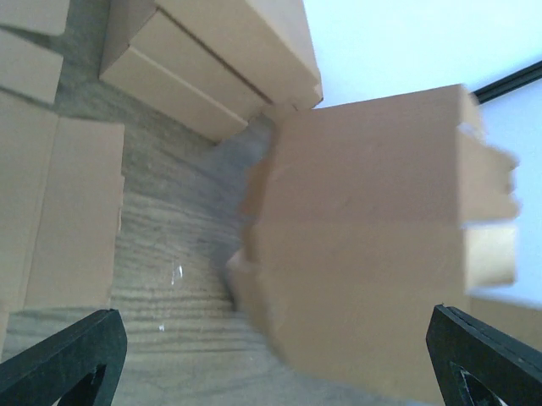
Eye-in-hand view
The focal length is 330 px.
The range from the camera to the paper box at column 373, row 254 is 270 mm.
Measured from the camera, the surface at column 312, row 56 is 392 mm away.
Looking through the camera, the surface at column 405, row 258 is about 257 mm away.
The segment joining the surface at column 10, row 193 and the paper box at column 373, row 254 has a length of 292 mm.
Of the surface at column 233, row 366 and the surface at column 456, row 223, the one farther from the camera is the surface at column 233, row 366.
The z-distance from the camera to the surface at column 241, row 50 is 336 mm.
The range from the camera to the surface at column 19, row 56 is 293 mm.
